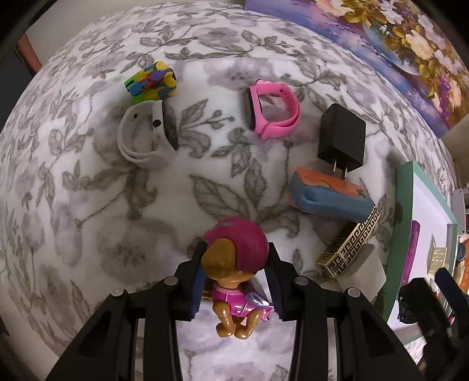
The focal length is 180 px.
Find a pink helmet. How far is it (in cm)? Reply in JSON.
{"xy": [251, 243], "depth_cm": 9.2}
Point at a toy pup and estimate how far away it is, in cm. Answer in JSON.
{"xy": [236, 253], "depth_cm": 9.0}
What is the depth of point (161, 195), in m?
0.13
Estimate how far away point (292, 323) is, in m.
0.12
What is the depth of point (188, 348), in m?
0.11
